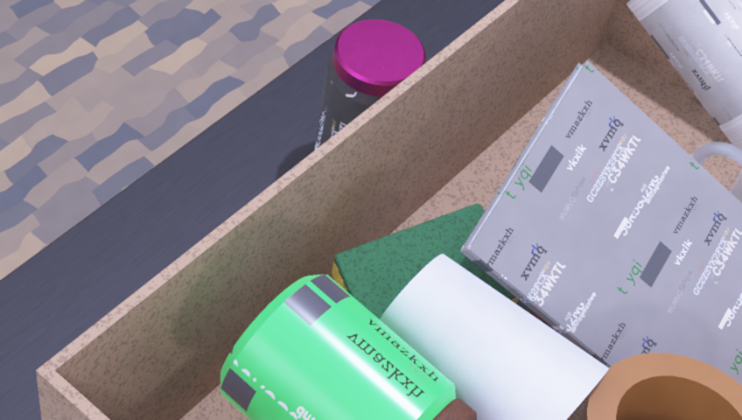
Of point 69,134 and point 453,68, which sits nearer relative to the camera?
point 453,68

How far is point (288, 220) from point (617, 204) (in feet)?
0.651

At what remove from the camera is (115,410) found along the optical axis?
72.6 cm

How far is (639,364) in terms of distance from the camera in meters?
0.727

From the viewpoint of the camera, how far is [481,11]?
1095 mm

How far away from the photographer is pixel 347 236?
2.829 feet

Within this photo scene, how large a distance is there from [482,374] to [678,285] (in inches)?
6.80

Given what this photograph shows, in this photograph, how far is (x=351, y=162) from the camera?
0.787 m

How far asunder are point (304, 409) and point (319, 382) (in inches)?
0.60

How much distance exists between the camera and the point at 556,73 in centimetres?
102.4

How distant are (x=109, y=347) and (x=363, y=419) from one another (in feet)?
0.453

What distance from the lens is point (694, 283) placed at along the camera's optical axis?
80.7 centimetres

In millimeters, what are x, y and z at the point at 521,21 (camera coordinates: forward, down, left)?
(881, -127, -101)

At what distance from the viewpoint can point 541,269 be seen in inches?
29.96

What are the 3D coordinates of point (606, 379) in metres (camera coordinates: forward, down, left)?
(0.715, 0.093, -0.129)

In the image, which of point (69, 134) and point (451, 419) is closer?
point (451, 419)

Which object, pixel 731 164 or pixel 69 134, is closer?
pixel 731 164

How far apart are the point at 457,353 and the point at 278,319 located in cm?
10.4

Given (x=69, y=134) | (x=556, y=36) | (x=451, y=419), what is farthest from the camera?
(x=69, y=134)

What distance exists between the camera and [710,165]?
40.03 inches

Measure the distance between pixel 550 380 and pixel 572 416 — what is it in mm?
178

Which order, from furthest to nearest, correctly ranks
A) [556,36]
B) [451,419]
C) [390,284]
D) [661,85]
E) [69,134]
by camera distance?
1. [69,134]
2. [661,85]
3. [556,36]
4. [390,284]
5. [451,419]

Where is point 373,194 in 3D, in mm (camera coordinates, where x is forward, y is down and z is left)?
(853, -10, -1)
